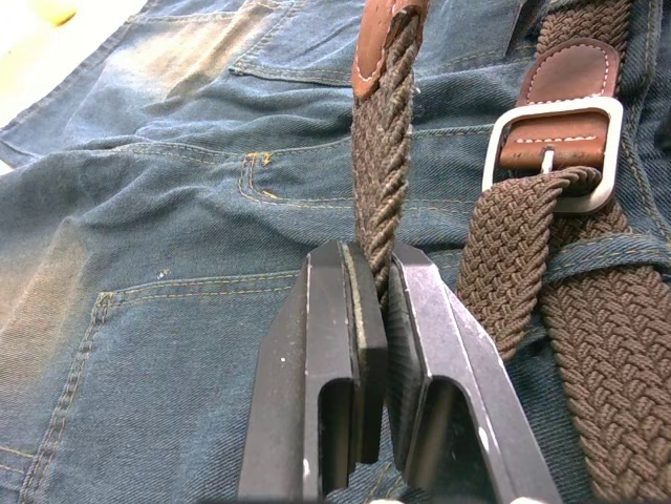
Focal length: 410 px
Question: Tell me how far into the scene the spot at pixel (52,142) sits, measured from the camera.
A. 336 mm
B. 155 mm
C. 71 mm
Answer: A. 336 mm

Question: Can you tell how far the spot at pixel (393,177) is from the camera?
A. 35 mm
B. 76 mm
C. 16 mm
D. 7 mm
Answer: B. 76 mm

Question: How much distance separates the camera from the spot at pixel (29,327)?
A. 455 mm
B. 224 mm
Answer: B. 224 mm

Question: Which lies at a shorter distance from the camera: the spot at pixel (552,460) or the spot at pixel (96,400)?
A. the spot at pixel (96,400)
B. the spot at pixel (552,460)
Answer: B. the spot at pixel (552,460)

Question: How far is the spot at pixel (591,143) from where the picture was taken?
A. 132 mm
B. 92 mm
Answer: A. 132 mm

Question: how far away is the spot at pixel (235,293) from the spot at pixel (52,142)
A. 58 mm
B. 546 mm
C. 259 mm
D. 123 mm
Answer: C. 259 mm

